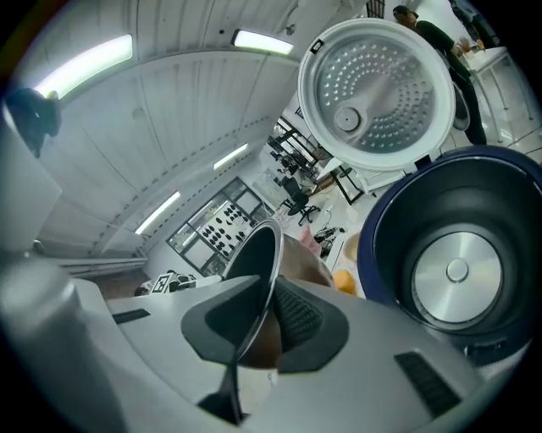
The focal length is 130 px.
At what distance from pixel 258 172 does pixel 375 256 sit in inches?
194.80

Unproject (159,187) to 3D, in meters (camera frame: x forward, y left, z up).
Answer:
(2.150, 2.305, 0.575)

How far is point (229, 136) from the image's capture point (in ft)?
9.531

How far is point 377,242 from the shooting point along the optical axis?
0.145 meters

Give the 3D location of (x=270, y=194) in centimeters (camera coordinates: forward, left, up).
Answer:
(465.9, -0.8, 76.6)

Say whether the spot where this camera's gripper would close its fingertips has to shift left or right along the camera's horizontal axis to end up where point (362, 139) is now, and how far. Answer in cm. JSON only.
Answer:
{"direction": "right", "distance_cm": 17.6}

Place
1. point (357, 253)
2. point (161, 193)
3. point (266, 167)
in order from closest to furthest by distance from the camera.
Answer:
point (357, 253), point (161, 193), point (266, 167)

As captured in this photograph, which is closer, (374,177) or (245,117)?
(374,177)

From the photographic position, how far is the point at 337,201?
7.967 feet

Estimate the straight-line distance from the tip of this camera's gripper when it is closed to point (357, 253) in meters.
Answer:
0.141

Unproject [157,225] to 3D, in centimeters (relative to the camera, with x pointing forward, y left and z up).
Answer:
(304.4, 333.4, -31.0)

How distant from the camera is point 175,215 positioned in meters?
3.673

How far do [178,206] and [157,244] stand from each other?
4.874ft

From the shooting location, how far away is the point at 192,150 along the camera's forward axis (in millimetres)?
2227

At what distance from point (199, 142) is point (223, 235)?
9.411ft

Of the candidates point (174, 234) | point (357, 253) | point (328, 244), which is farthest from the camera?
point (174, 234)

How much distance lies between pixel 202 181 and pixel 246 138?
6.333 ft

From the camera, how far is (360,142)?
0.624 feet

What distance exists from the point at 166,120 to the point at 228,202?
10.623 ft

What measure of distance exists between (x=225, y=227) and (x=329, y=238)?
3.428m

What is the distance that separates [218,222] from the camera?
4119 millimetres

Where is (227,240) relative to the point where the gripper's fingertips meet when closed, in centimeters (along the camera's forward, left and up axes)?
(398.2, 141.9, -80.4)

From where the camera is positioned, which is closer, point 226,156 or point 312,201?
point 226,156

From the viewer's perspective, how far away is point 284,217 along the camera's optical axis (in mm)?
4078

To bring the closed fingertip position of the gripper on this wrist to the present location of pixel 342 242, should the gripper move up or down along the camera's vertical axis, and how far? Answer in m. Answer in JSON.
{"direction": "down", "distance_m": 0.062}

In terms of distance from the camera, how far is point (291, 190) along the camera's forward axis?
9.862 ft

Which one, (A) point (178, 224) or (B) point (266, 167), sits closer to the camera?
(A) point (178, 224)
